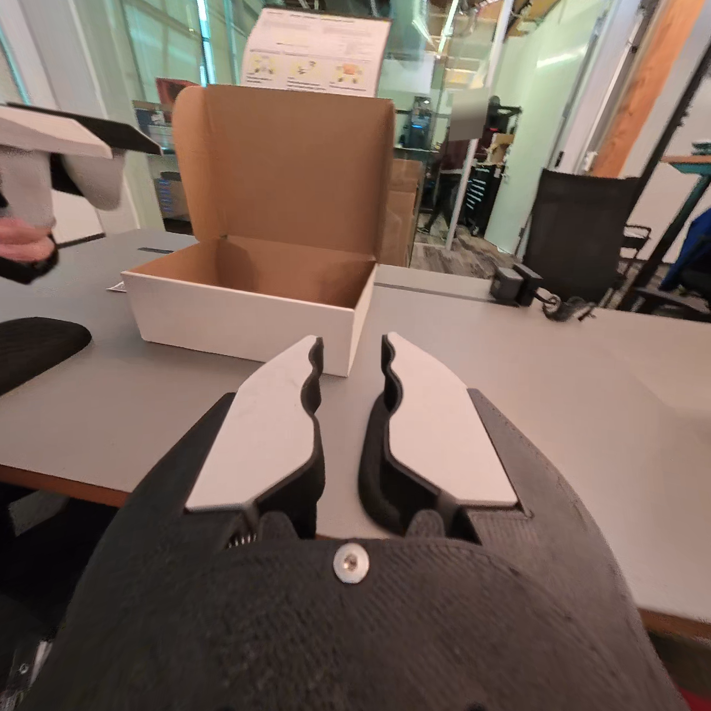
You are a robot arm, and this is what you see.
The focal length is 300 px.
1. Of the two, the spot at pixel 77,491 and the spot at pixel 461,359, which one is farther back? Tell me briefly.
The spot at pixel 461,359.
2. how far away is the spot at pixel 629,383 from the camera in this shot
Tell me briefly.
Depth: 47.9 cm.
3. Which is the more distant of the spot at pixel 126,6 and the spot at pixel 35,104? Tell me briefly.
The spot at pixel 126,6, by depth.
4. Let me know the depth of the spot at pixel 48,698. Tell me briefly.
Looks like 4.0 cm.
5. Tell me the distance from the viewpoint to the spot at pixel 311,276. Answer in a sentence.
I'd estimate 60.3 cm.
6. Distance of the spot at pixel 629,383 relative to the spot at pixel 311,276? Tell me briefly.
Close to 58.0 cm.
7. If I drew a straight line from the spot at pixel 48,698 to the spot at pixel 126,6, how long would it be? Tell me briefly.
Roughly 509.1 cm.
